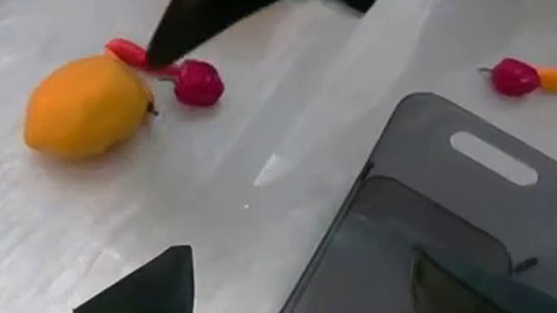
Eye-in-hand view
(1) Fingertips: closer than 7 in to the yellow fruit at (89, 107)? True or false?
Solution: False.
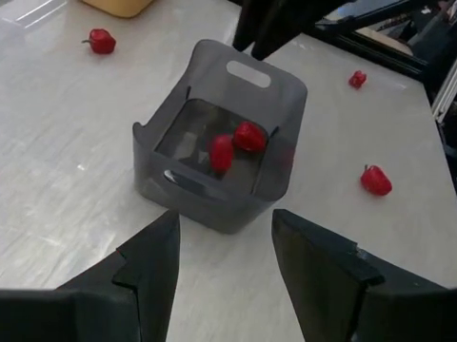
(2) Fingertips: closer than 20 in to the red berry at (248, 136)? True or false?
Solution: True.
